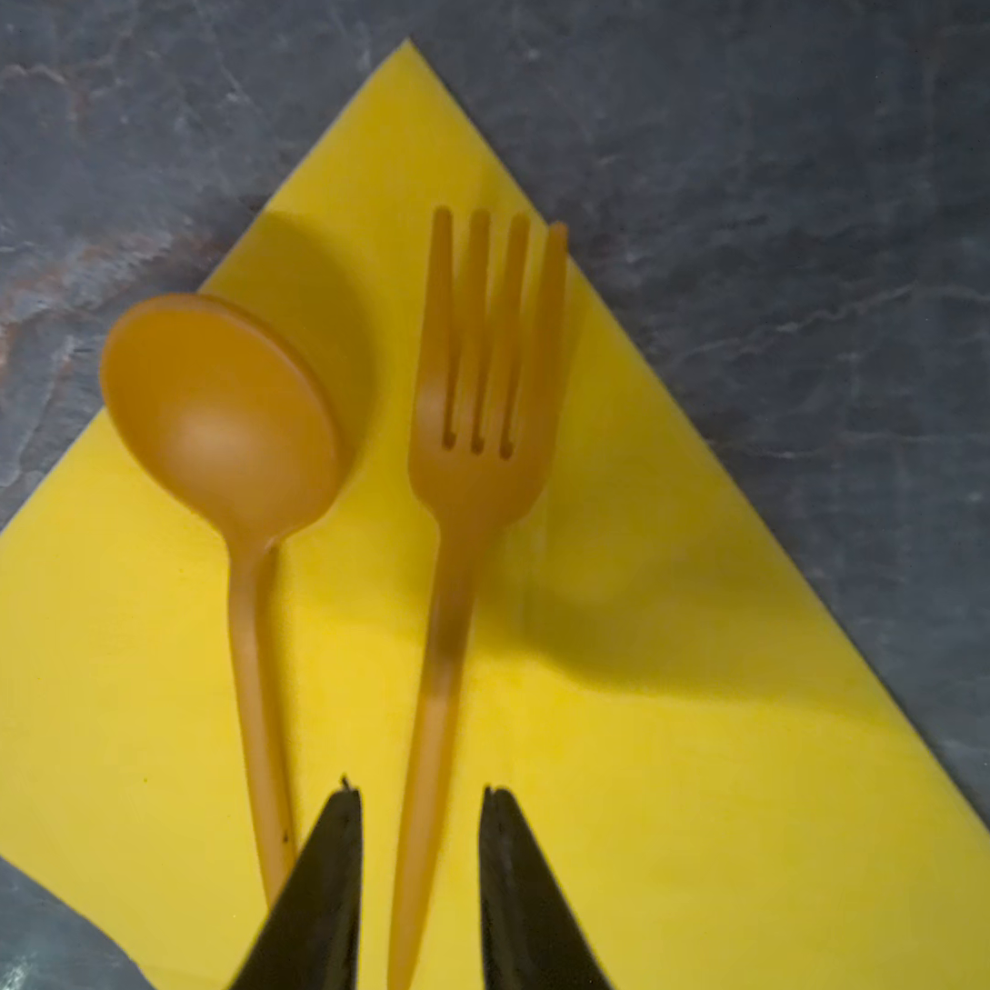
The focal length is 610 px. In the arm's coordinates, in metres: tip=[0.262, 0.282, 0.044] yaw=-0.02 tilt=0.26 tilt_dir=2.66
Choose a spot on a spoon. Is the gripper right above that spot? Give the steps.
Spoon: pixel (218, 407)
Going straight down, the gripper lands at: (446, 699)
Gap right in the picture: about -0.035 m
Gap up in the picture: about 0.056 m
Picture right, in the arm's axes = (cos(yaw), sin(yaw)) = (cos(-0.02), sin(-0.02)) = (1.000, -0.020)
Picture up, in the arm's axes = (-sin(yaw), cos(yaw)) = (0.020, 1.000)
Move = gap right * picture right + gap up * picture up = -0.035 * (1.000, -0.020) + 0.056 * (0.020, 1.000) = (-0.034, 0.057) m
Target = tip + move = (0.262, 0.282) + (-0.034, 0.057) = (0.228, 0.339) m
Distance to move = sqrt((-0.034)^2 + 0.057^2) = 0.066 m
Lined up (within 0.02 m)? 0.066 >= 0.02, so no
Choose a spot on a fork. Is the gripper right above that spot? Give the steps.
Fork: pixel (491, 362)
Going straight down, the gripper lands at: (446, 699)
Gap right in the picture: about 0.007 m
Gap up in the picture: about 0.062 m
Picture right, in the arm's axes = (cos(yaw), sin(yaw)) = (cos(-0.02), sin(-0.02)) = (1.000, -0.020)
Picture up, in the arm's axes = (-sin(yaw), cos(yaw)) = (0.020, 1.000)
Move = gap right * picture right + gap up * picture up = 0.007 * (1.000, -0.020) + 0.062 * (0.020, 1.000) = (0.008, 0.062) m
Target = tip + move = (0.262, 0.282) + (0.008, 0.062) = (0.270, 0.344) m
Distance to move = sqrt(0.008^2 + 0.062^2) = 0.063 m
Lined up (within 0.02 m)? 0.063 >= 0.02, so no
